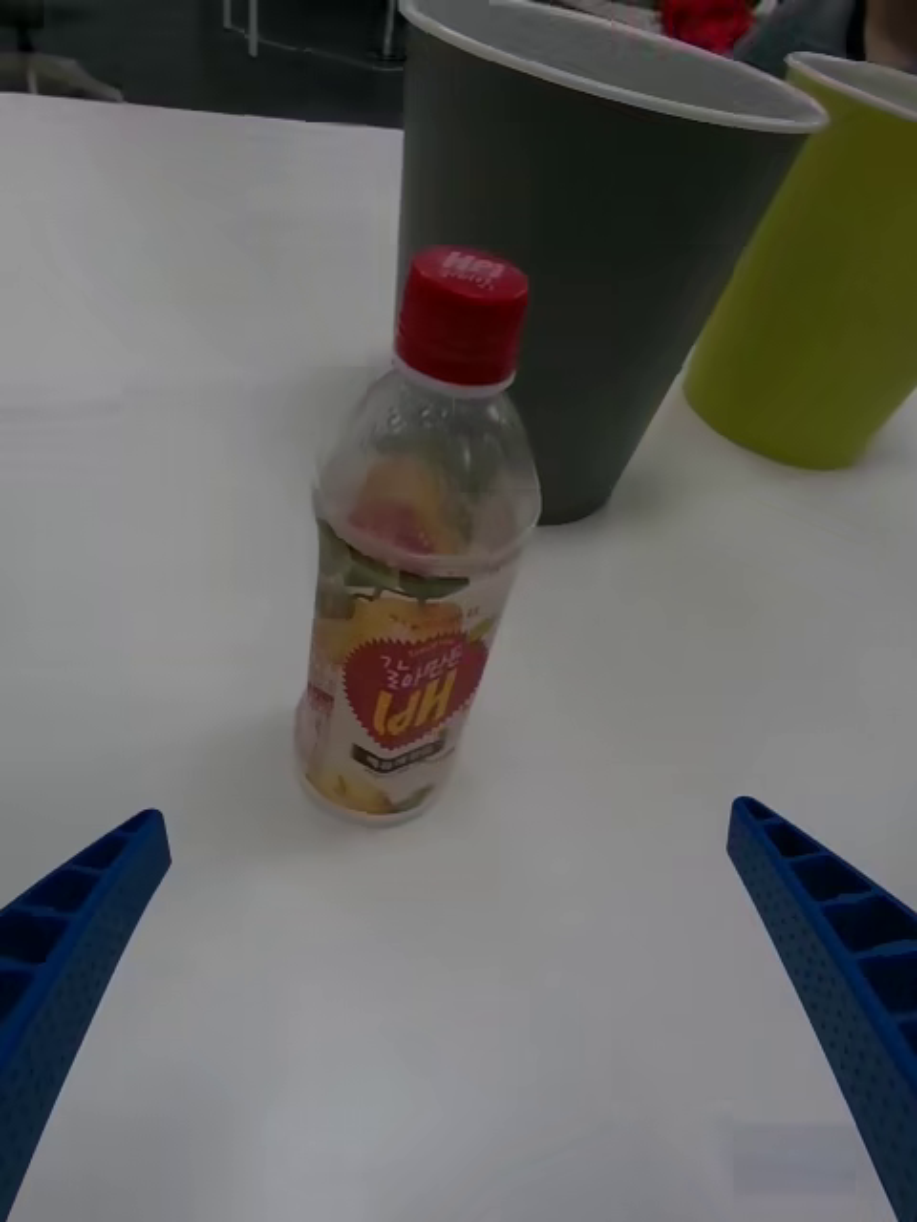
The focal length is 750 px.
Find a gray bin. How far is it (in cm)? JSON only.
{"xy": [583, 239], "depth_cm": 32.7}
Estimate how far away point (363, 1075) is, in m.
0.246
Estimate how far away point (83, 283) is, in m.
0.555
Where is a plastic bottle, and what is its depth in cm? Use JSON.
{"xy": [413, 556], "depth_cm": 20.4}
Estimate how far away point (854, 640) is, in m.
0.444
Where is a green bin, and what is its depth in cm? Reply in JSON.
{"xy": [812, 289], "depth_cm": 49.3}
